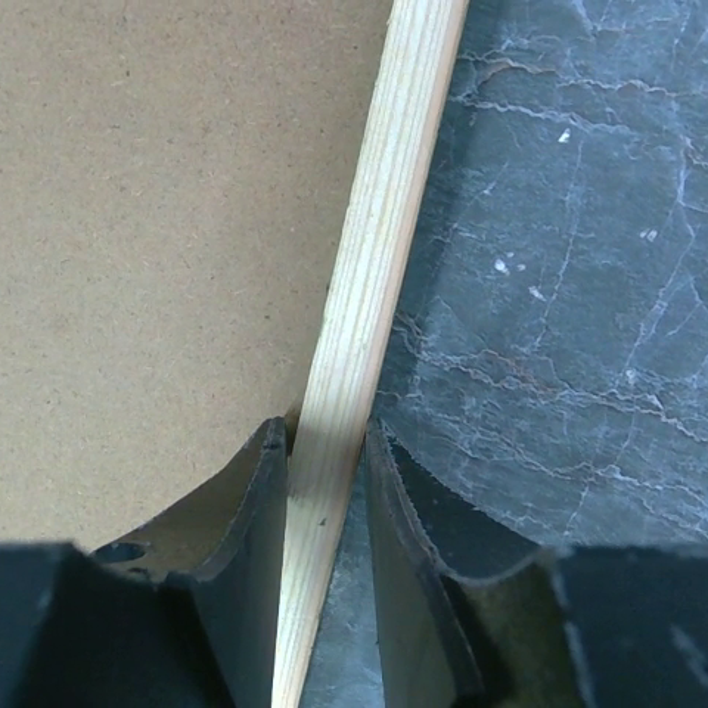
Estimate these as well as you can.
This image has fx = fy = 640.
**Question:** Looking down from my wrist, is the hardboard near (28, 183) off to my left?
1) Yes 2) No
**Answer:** 1) Yes

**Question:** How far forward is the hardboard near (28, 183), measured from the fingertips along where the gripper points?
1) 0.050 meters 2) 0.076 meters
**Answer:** 1) 0.050 meters

